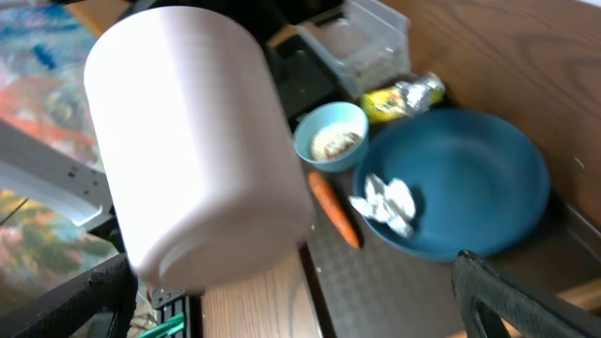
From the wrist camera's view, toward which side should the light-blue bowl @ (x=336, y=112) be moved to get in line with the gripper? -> left
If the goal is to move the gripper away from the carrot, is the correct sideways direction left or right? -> left
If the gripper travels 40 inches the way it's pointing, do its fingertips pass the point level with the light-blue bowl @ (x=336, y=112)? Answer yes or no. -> Yes
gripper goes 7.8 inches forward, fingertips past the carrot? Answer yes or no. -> No
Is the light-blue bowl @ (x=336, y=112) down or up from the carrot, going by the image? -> up
